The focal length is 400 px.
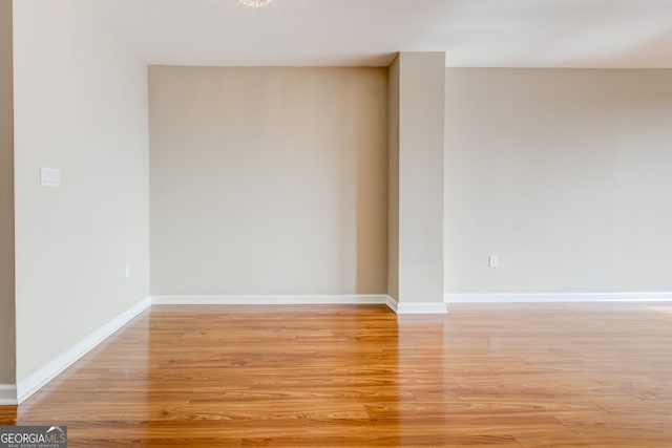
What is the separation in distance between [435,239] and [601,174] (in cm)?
204

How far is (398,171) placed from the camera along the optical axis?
12.6 feet

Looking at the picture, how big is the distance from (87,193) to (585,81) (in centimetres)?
479

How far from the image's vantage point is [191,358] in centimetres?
266

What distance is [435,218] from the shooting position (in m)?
3.83

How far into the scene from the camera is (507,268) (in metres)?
4.27

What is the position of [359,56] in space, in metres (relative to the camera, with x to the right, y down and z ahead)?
(0.23, -1.60, 3.85)

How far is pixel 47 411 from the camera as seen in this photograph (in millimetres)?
1938

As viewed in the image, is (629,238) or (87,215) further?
(629,238)

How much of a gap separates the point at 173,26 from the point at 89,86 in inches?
31.9

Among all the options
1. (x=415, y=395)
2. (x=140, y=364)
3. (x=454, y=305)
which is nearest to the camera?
(x=415, y=395)

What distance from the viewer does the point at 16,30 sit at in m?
2.03

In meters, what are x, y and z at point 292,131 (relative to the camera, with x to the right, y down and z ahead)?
(-0.45, -0.96, 4.19)

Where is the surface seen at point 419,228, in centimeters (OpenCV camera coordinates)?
(79, 4, 384)

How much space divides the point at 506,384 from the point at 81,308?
274cm

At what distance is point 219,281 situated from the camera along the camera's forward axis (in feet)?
13.8

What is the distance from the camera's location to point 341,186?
421 cm

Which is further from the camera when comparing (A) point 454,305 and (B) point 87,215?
(A) point 454,305

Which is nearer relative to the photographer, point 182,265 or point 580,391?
point 580,391

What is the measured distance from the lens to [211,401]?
2.06 metres

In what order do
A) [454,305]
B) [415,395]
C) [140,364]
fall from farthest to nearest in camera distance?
[454,305]
[140,364]
[415,395]

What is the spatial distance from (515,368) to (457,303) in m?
1.71

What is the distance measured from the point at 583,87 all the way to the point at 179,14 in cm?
399
